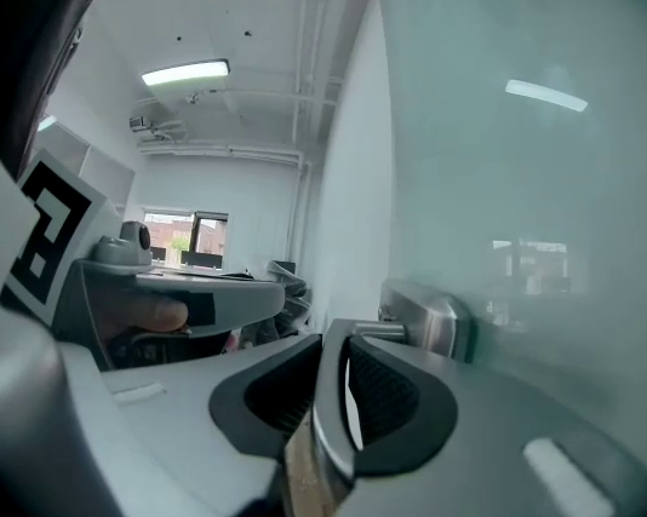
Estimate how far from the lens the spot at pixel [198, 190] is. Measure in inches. 119.9in
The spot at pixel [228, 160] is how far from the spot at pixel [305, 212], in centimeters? 185.6cm
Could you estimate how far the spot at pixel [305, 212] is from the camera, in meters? 3.212m
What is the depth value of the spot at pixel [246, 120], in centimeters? 289.8cm
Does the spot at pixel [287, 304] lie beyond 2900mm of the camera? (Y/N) N
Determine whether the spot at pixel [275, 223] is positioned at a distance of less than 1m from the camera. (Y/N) N
